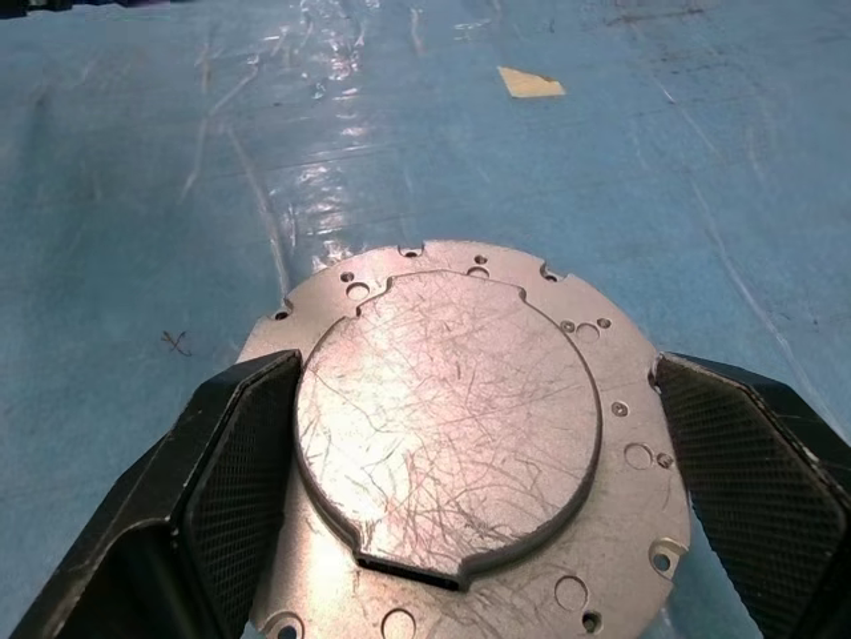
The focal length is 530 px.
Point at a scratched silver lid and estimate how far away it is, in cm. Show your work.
Location: (444, 425)
Edge pixels: (297, 440), (668, 440)
Size in pixels = 668 - 297 = 371 px
Actual size ≈ 6.3 cm
Distance from the camera = focal length * actual size / size in pixels = 530 * 6.3 / 371 = 9.0 cm
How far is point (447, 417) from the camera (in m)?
0.09
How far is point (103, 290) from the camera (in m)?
0.17
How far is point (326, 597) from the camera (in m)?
0.07
